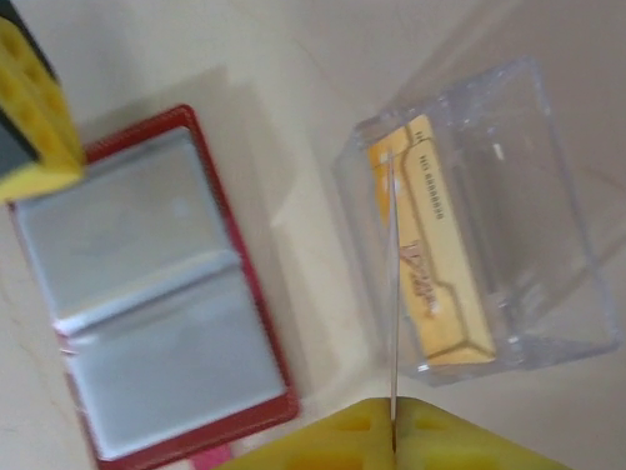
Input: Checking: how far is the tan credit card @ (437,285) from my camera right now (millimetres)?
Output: About 190 mm.
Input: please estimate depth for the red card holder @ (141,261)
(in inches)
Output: About 9.0 in.
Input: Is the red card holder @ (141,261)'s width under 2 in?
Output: No.
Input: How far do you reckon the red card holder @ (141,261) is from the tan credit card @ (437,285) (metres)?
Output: About 0.141 m.
